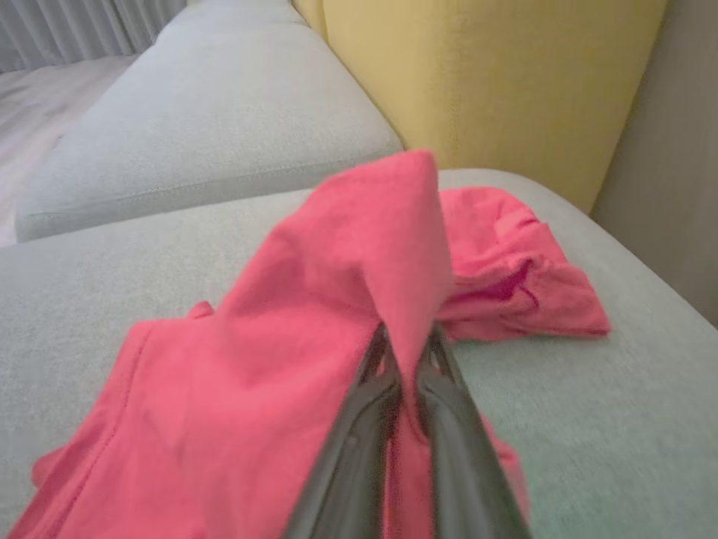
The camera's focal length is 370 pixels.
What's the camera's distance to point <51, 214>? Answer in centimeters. The depth is 50.2 cm.
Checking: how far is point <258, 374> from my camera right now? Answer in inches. Estimated at 4.5 in.
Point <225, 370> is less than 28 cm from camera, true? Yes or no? Yes
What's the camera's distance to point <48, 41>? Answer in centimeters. 302.0 cm, roughly.
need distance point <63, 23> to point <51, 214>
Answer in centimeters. They're about 349.6 cm apart.
